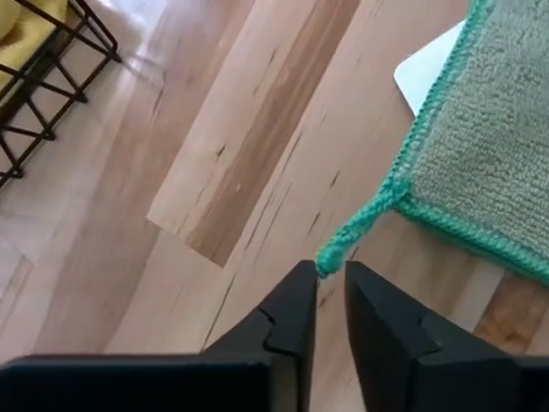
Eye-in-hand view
1. For the fingertips, which is closer: the green-stitched hem at column 474, row 238 or the fabric at column 530, row 173?
The green-stitched hem.
